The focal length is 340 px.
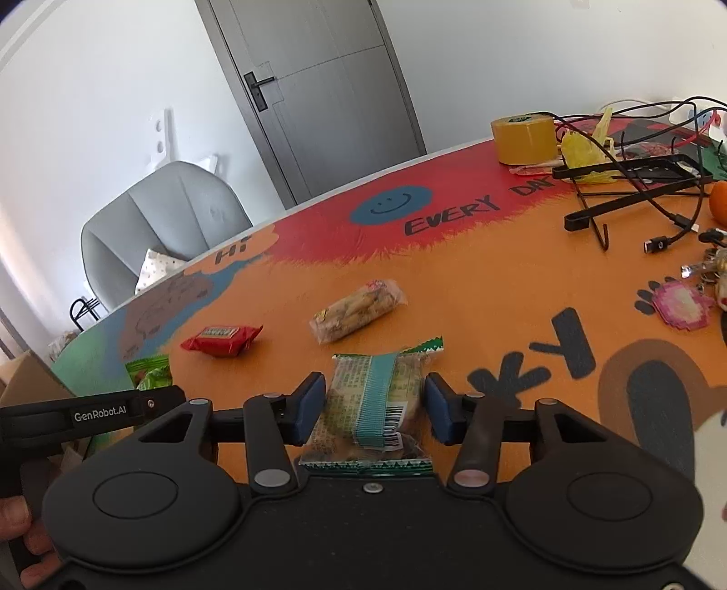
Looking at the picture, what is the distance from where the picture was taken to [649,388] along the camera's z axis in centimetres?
11.9

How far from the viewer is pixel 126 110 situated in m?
1.262

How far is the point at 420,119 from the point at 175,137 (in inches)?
53.14

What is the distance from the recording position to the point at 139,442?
5.8cm

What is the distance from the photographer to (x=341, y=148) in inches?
68.74

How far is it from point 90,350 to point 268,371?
38.7 centimetres

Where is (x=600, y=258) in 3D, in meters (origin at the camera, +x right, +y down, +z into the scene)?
(0.158, -0.028, 0.197)

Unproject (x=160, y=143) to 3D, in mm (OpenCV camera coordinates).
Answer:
(-1125, -827, 1399)

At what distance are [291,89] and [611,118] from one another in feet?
5.169

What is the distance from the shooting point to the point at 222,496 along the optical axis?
0.157 ft

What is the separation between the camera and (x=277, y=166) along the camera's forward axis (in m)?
1.707

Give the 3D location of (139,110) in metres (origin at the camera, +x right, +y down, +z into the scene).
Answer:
(-1.260, -1.020, 1.292)

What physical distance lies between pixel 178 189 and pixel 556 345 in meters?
0.954

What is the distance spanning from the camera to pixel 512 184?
319mm

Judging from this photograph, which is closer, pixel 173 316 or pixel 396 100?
pixel 173 316

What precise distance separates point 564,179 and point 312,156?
167.3cm

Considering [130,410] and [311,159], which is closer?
[130,410]

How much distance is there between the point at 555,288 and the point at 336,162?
1790mm

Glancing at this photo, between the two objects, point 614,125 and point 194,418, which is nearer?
point 194,418

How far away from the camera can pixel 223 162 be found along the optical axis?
1.608 meters

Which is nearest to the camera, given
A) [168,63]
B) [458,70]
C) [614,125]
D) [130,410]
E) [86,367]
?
[130,410]

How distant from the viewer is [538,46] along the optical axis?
1.991 feet

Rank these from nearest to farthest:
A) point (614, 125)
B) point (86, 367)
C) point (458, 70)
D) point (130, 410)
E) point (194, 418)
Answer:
point (194, 418)
point (130, 410)
point (86, 367)
point (614, 125)
point (458, 70)
